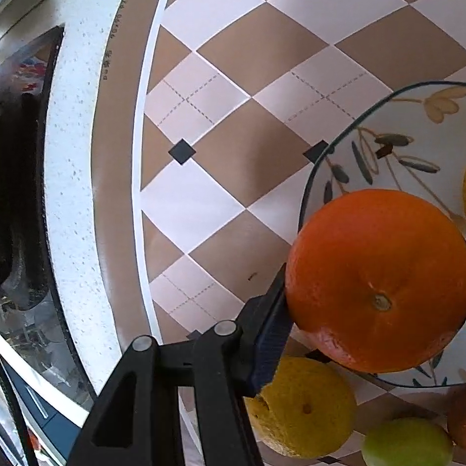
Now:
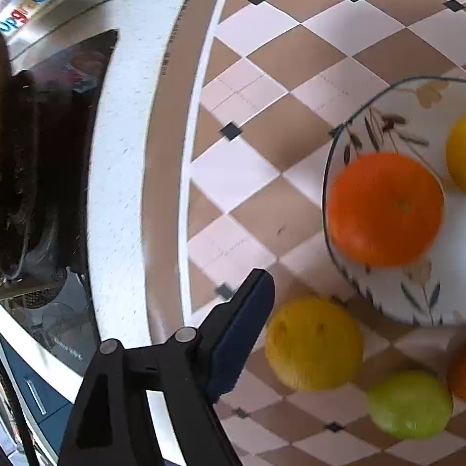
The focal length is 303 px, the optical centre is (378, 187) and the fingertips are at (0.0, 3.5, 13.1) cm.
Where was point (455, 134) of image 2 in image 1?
out of view
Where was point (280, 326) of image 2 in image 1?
[257, 401]
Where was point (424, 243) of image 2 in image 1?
[431, 309]
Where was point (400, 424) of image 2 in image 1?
out of view
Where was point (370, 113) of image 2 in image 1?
[360, 135]
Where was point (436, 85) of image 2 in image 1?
[451, 93]
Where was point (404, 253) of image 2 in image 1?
[406, 319]
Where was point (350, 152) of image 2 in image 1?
[333, 189]
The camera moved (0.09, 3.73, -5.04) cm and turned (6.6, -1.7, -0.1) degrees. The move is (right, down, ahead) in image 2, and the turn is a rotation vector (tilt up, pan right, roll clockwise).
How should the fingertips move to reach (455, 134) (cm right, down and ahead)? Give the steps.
Match in image 1: out of view, so can't triangulate
Estimated depth ≈ 16.3 cm
Right of the camera ≈ 4.3 cm
Down from the camera ≈ -2.9 cm
From the fingertips = (right, down, depth) − fingertips = (4.3, -2.9, 16.3) − (0.0, 3.5, 13.1) = (4.3, -6.4, 3.2) cm
Between the fingers? no
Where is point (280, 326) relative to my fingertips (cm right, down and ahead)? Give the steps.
Match in image 1: (257, 401)
Lens distortion: too large to triangulate
Estimated depth ≈ 15.1 cm
Right of the camera ≈ -5.5 cm
Down from the camera ≈ 7.8 cm
From the fingertips = (right, down, depth) − fingertips = (-5.5, 7.8, 15.1) − (0.0, 3.5, 13.1) = (-5.5, 4.3, 2.0) cm
Between the fingers? no
